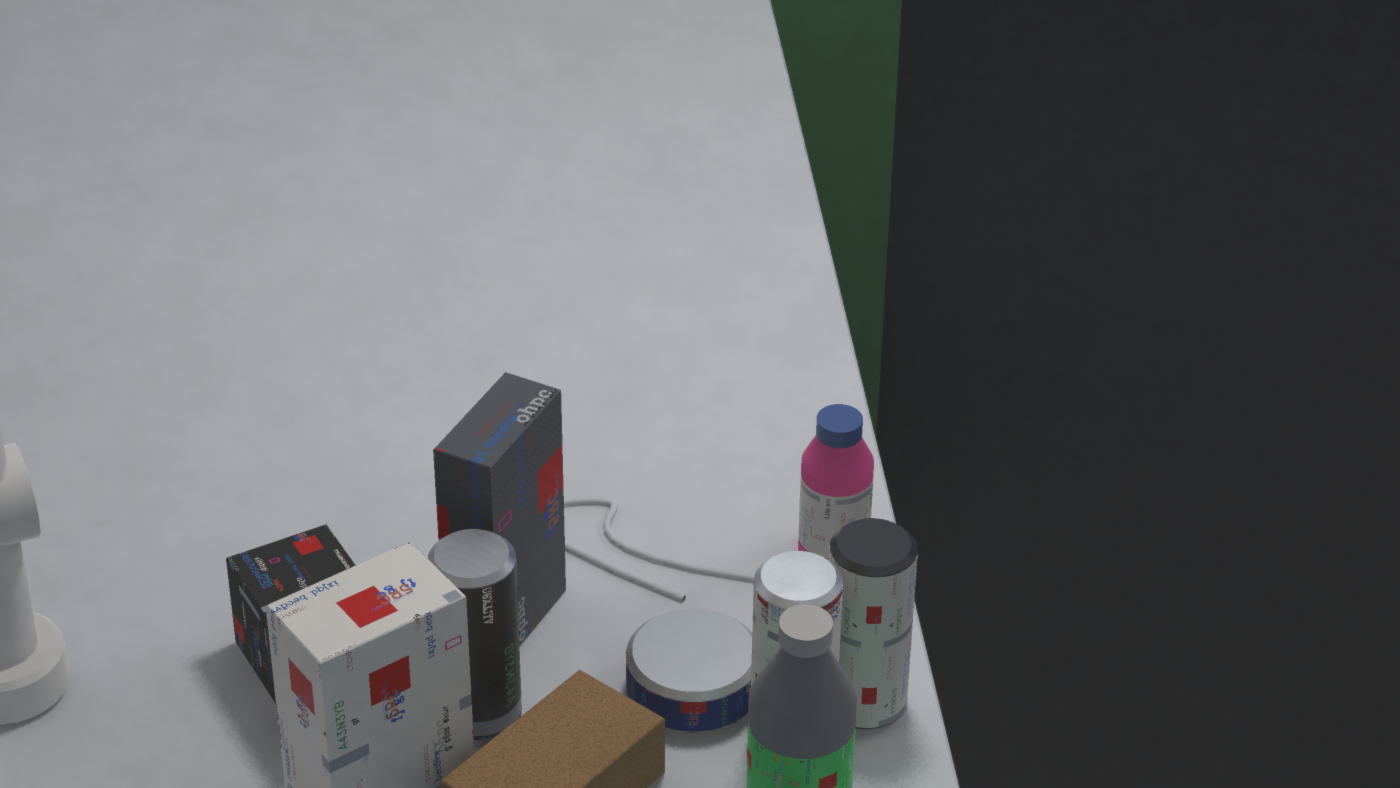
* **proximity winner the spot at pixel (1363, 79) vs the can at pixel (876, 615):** the can at pixel (876, 615)
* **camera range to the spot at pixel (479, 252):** 7.4 ft
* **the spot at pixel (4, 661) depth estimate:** 6.0 ft
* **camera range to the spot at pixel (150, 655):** 6.2 ft
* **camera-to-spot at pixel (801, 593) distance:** 5.7 ft
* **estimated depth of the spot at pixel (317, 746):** 5.6 ft
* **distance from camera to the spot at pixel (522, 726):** 5.9 ft
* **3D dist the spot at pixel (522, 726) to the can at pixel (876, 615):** 0.7 ft
